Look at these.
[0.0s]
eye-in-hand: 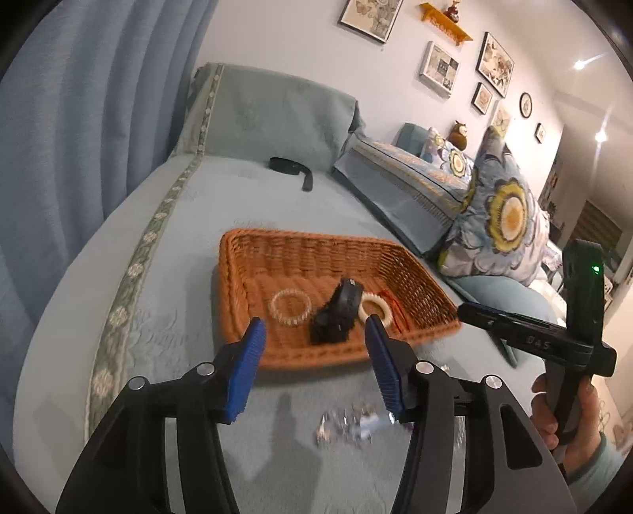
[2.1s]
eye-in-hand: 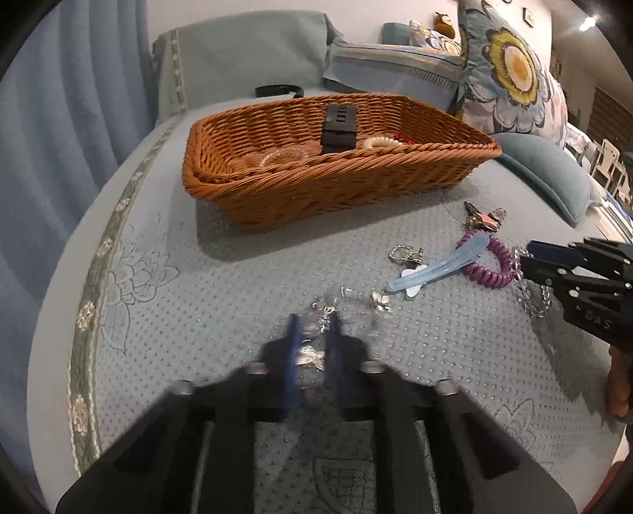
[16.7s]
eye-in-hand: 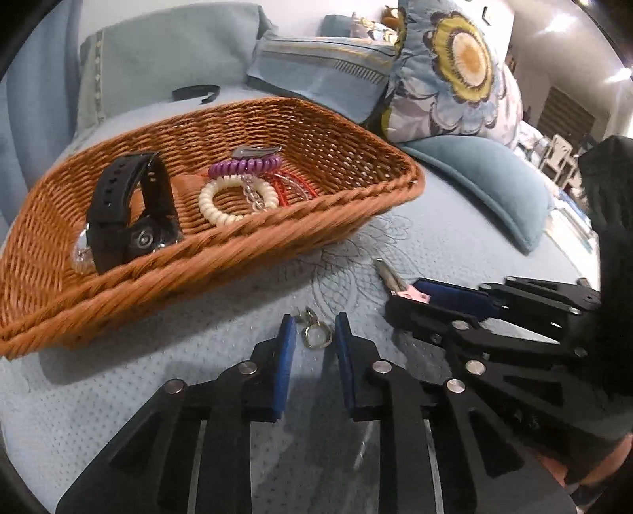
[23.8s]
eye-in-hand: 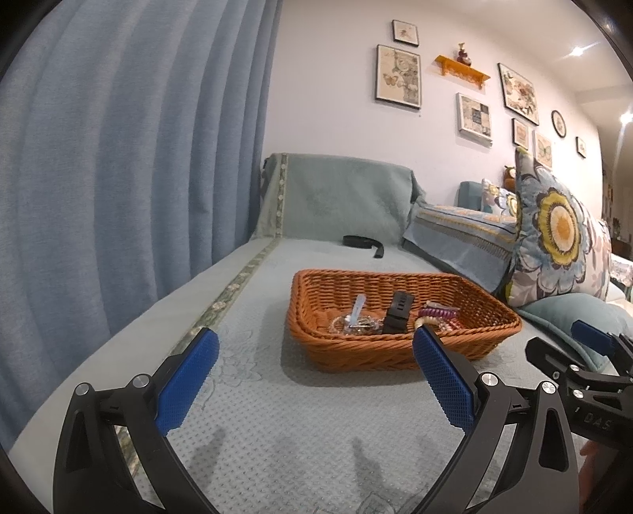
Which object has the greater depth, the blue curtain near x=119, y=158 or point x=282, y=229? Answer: Point x=282, y=229
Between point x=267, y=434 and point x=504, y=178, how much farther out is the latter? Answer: 1155 mm
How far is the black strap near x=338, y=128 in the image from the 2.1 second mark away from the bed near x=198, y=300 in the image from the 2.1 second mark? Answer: 148 mm
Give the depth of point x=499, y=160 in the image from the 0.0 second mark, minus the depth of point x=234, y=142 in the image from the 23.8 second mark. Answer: -382 mm
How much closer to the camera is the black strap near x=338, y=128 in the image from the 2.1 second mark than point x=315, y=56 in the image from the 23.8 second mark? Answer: 986 mm
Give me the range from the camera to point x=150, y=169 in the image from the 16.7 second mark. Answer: 104 mm
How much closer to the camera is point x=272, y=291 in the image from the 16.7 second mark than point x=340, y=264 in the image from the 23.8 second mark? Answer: 563 mm
